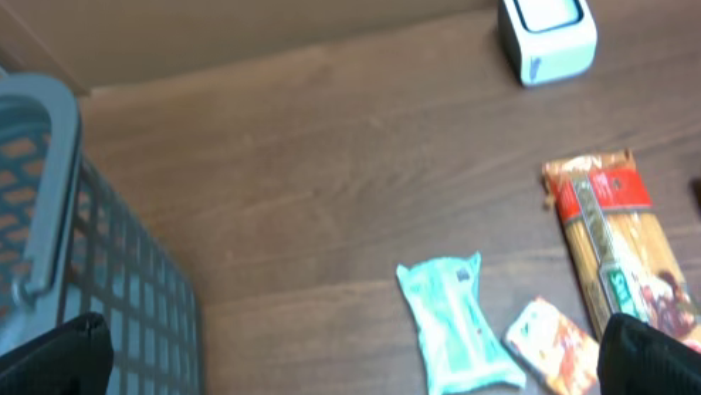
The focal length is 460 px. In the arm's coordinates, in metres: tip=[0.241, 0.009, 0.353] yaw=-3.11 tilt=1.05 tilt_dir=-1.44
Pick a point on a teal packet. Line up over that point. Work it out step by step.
Teal packet: at (456, 324)
Where the gripper would land: below the picture
Error right in the picture ≈ 0.043 m
Error up in the picture ≈ 0.095 m
Picture right, in the arm's axes = (cos(yaw), sin(yaw)) = (cos(-3.11), sin(-3.11)) = (-1.000, -0.032)
Picture up, in the arm's axes = (-sin(yaw), cos(yaw)) = (0.032, -1.000)
Move = error right × picture right + error up × picture up = 0.043 × (-1.000, -0.032) + 0.095 × (0.032, -1.000) = (-0.040, -0.096) m
Target = tip + move = (0.241, 0.009) + (-0.040, -0.096) = (0.201, -0.087) m
Length of the move = √((-0.040)² + (-0.096)²) = 0.104 m
Lined up before moving (within 0.02 m)? 0.104 ≥ 0.02, so no
